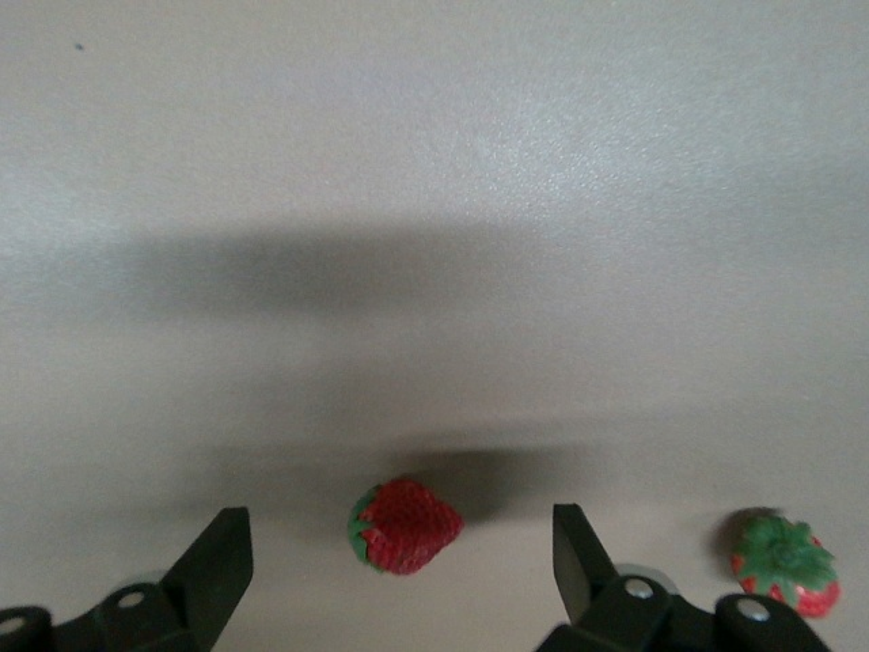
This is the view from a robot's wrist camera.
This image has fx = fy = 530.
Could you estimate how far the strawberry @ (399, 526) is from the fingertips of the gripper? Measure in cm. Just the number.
1.4
